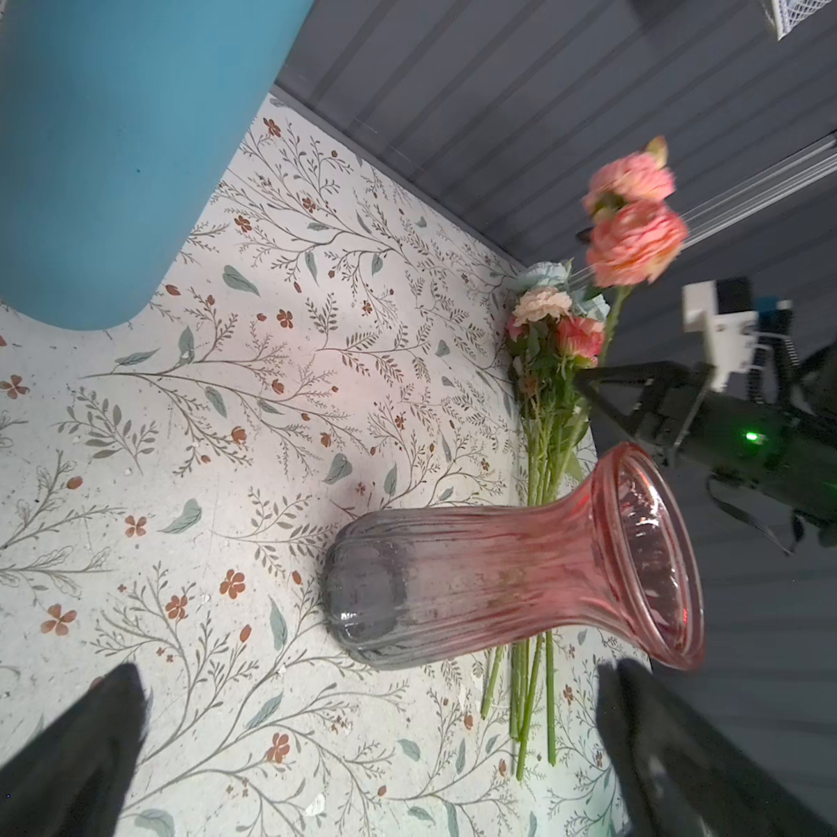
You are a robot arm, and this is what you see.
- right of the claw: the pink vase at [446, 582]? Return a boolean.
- True
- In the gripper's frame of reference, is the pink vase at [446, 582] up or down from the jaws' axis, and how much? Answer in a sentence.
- Move the gripper 0.11m down.
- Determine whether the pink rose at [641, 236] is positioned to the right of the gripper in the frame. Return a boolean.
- True
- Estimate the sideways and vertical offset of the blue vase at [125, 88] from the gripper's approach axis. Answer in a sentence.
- Go 0.08m to the left and 0.11m up.
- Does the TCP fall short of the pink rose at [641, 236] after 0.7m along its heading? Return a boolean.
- False
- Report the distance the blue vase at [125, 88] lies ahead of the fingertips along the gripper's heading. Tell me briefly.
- About 0.12m.
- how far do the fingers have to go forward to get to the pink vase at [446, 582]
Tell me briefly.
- About 0.14m, forward only.
